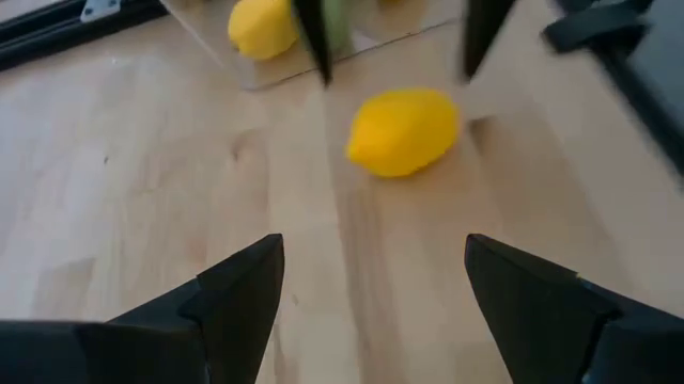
**Question:** What distance along the pointing axis separates the jaws from the lemon near <404, 130>?
[A] 0.096 meters
[B] 0.022 meters
[C] 0.011 meters
[D] 0.046 meters
**Answer:** A

**Question:** Camera view: the lemon near <404, 130> left or right of the gripper?
[A] right
[B] left
**Answer:** A

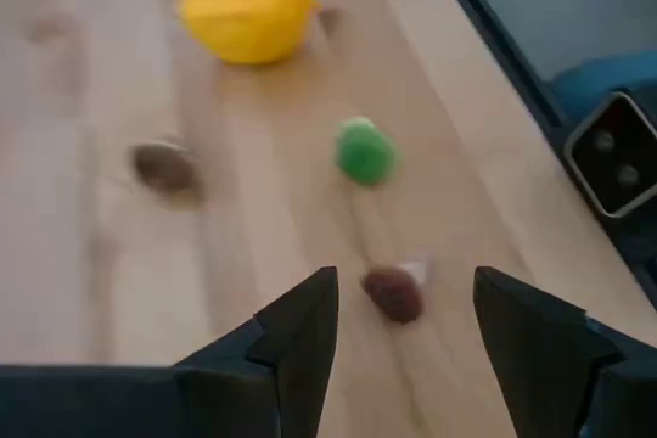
**Question:** What distance along the pointing axis separates the jaws from the yellow lemon?
[A] 0.058 meters
[B] 0.027 meters
[C] 0.127 meters
[D] 0.279 meters
**Answer:** C

**Question:** Camera view: the yellow lemon left or right of the gripper?
[A] left
[B] right
**Answer:** A

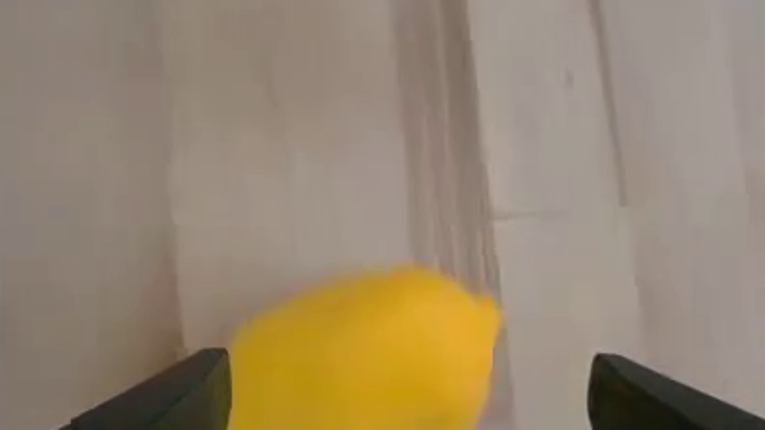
**Question:** What distance along the pointing axis separates the jaws from the lemon near <359, 375>?
[A] 0.027 meters
[B] 0.013 meters
**Answer:** A

**Question:** Camera view: the lemon near <359, 375> left or right of the gripper?
[A] left
[B] right
**Answer:** A

